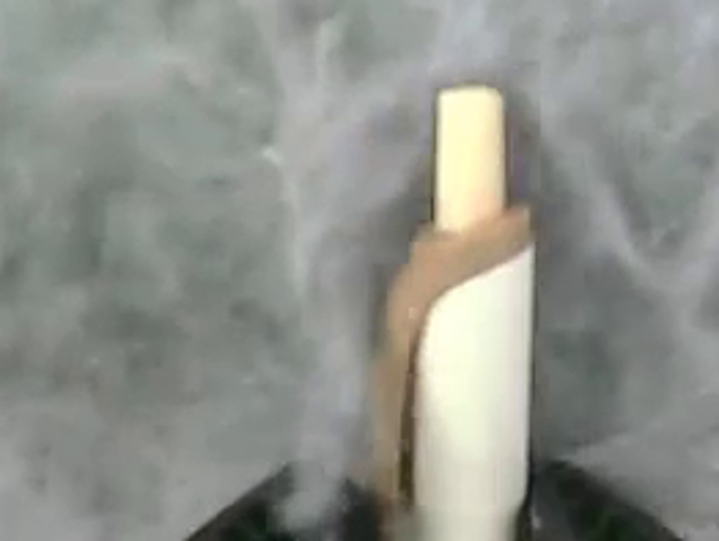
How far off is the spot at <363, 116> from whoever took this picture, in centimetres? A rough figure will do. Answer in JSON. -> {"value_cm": 11}
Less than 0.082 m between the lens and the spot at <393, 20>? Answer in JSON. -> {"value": false}
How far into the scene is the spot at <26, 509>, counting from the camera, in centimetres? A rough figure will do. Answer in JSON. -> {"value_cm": 13}
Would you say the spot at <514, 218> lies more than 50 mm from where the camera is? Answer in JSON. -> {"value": true}
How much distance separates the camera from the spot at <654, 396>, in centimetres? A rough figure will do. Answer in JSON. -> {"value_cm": 11}
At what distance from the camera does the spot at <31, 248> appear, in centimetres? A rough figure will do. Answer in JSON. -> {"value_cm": 12}
